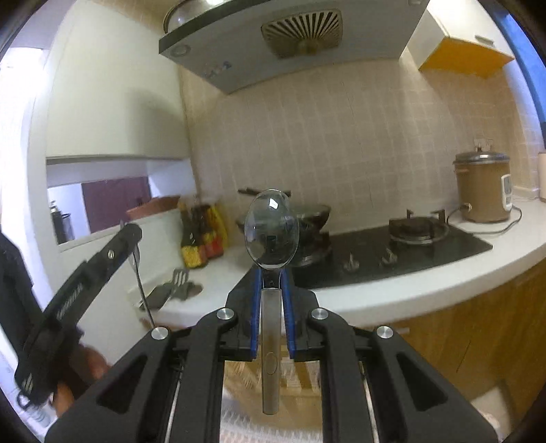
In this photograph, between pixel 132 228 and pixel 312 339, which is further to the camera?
pixel 132 228

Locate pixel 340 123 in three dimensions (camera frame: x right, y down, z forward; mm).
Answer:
(290, -424, 811)

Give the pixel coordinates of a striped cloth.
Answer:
(273,432)

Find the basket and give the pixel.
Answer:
[297, 380]

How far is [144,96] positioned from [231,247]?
2.763 feet

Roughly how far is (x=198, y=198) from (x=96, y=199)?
109.2 centimetres

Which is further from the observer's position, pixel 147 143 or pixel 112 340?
pixel 147 143

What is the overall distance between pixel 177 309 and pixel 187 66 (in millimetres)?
794

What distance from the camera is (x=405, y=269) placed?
41.3cm

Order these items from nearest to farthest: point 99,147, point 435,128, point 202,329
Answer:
point 202,329, point 99,147, point 435,128

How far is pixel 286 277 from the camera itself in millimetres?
110

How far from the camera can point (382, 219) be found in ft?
2.790

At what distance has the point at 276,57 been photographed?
0.698 m

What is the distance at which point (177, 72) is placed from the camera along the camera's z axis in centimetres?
90.0

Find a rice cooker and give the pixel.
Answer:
(483, 191)

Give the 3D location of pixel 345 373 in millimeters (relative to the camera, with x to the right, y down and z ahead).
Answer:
(22, 46, 49)

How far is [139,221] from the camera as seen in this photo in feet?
2.120

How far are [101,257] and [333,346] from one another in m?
0.148

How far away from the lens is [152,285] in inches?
24.52

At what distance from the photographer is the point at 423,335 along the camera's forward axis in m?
0.339

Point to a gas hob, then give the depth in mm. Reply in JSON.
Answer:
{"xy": [403, 243], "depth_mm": 546}
